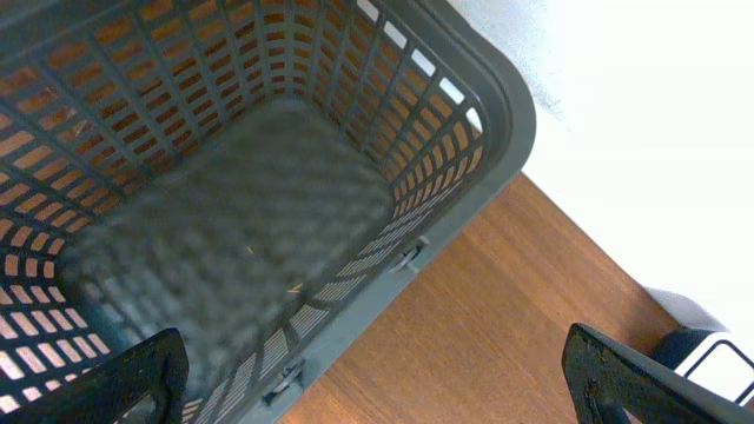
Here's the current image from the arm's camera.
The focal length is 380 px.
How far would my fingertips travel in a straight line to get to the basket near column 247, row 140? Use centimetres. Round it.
Approx. 45 cm
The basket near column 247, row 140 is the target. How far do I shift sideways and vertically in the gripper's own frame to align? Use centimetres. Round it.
17 cm to the left / 6 cm down
